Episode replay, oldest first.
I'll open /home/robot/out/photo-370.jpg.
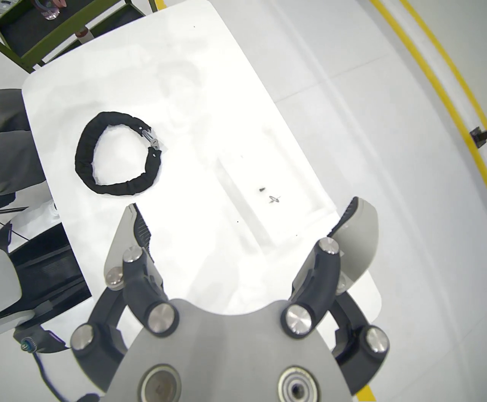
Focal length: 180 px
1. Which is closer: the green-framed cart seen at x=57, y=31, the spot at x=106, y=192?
The spot at x=106, y=192
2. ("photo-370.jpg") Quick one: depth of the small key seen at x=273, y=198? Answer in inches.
16.7 inches
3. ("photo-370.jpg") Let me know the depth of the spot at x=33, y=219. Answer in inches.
26.5 inches
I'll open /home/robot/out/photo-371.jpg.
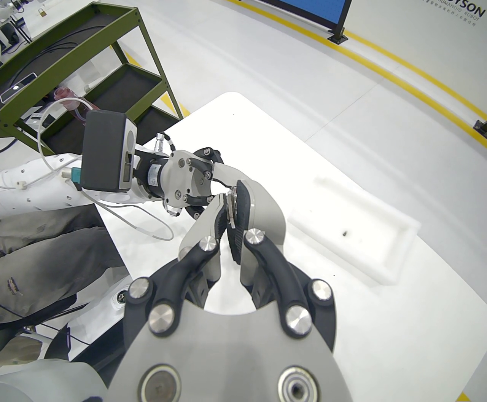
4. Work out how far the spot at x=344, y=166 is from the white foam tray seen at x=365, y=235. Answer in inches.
37.2 inches
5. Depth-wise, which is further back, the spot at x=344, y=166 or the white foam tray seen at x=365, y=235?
The spot at x=344, y=166
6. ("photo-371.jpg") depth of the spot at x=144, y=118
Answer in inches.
50.2 inches
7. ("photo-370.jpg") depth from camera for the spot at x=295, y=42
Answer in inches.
47.6 inches
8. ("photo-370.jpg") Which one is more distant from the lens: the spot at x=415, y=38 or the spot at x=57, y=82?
The spot at x=415, y=38
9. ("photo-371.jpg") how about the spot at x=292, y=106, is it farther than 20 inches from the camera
Yes
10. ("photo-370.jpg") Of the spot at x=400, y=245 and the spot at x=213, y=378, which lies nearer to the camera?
The spot at x=213, y=378
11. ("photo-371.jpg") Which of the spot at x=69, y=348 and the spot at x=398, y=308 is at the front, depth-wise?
The spot at x=398, y=308
